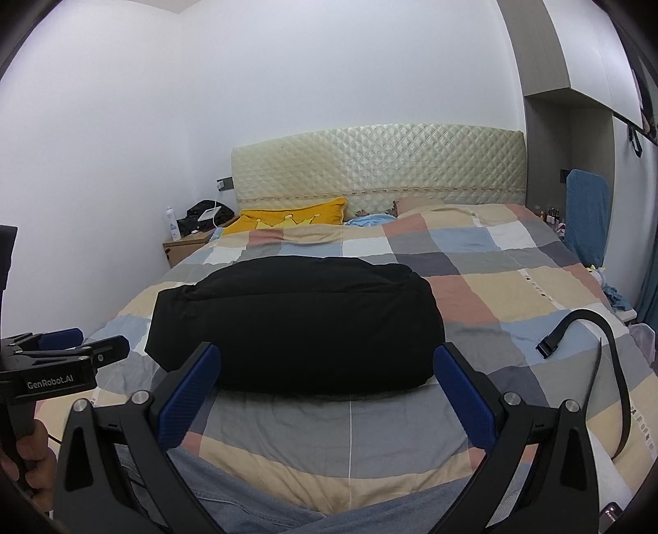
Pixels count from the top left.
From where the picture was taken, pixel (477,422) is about 64 millimetres away.
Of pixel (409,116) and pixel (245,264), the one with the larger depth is pixel (409,116).
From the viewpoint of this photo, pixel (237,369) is 366 millimetres away.
